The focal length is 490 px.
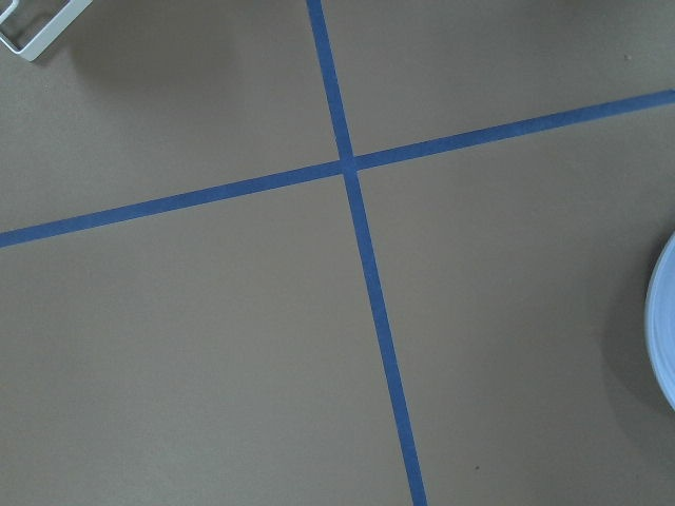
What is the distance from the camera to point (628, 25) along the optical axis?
339 mm

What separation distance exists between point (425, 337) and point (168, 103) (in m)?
0.24

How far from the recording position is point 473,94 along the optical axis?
342mm

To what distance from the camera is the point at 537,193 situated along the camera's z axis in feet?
1.13

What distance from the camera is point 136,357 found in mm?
350

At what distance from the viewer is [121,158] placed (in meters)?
0.35

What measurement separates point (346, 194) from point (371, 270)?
56 mm

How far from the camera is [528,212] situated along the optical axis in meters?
0.34

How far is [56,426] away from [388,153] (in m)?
0.31

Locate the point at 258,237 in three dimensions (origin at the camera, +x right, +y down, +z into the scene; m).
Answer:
(-0.056, -0.013, 0.346)

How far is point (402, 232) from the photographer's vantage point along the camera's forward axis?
345mm

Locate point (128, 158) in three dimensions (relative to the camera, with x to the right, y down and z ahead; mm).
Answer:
(-148, -69, 346)

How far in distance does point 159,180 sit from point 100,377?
0.15 metres

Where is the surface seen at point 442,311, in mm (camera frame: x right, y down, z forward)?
(74, 39, 346)

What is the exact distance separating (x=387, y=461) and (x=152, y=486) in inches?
6.69

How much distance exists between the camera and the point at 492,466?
34.9cm

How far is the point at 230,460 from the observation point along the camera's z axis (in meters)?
0.35

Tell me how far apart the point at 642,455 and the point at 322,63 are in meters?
0.36
